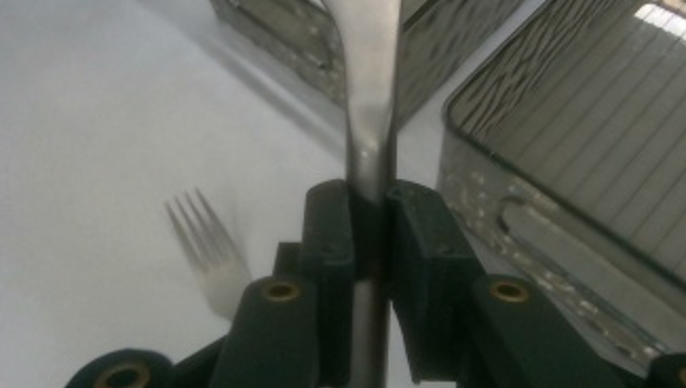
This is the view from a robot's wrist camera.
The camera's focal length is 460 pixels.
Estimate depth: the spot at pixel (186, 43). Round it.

roughly 0.29 metres

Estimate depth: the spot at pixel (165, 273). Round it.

roughly 0.23 metres

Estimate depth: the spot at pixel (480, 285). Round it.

roughly 0.07 metres

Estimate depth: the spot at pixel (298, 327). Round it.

roughly 0.06 metres

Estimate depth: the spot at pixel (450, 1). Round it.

roughly 0.19 metres

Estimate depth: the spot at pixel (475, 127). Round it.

roughly 0.21 metres

